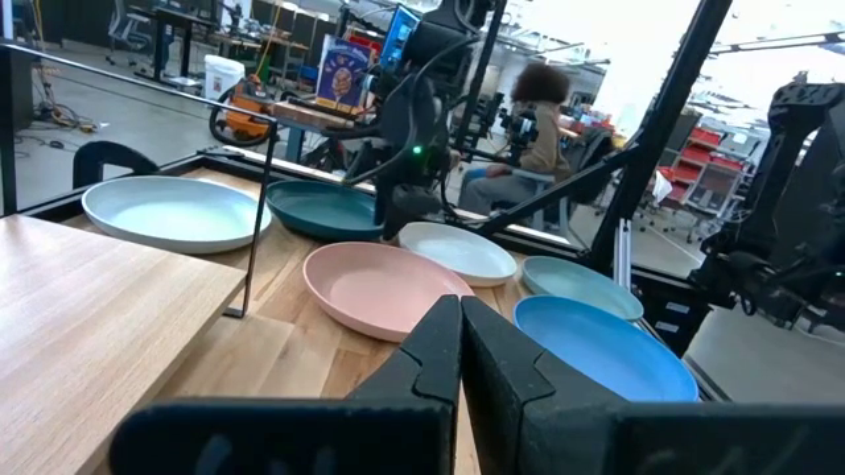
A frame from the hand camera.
<question>How much does the wrist need to advance for the fingertips to be even with the pink plate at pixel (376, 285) (cm)?</question>
<answer>approx. 38.2 centimeters</answer>
<question>How much do the fingers need to go left or right to get in line with the pink plate (cm)?</question>
<answer>left 7.1 centimeters</answer>
